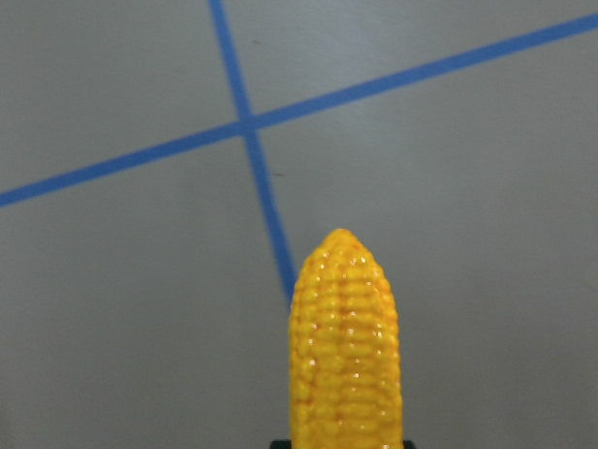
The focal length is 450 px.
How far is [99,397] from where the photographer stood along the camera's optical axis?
270 mm

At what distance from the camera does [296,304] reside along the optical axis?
15.6 cm

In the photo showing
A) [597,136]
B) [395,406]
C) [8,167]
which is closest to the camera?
[395,406]

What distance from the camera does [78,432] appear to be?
26.7 centimetres

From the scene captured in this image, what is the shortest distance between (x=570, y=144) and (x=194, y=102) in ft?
0.78

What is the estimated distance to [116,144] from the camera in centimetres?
30.5

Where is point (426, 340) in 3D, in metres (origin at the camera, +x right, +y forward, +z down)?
(0.071, 0.249, 0.065)

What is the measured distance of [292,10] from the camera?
30.9cm

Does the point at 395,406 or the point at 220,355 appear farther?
the point at 220,355

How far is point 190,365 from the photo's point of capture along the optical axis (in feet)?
0.87

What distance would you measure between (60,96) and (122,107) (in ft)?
0.17

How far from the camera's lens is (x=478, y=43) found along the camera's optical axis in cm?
28.3

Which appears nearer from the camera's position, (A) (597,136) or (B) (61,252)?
(A) (597,136)

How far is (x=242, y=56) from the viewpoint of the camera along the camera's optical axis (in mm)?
306

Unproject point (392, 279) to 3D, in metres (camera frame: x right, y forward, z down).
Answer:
(0.054, 0.259, 0.032)

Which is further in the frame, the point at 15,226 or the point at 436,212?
the point at 15,226

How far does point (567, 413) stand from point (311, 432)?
0.553ft

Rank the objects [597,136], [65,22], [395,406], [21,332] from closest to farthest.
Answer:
1. [395,406]
2. [597,136]
3. [21,332]
4. [65,22]

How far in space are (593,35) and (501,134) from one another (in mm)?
88

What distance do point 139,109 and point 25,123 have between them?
87mm

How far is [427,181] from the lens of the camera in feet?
0.88

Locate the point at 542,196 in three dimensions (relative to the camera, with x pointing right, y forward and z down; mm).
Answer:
(140, 257, -16)

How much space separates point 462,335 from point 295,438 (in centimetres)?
14.1
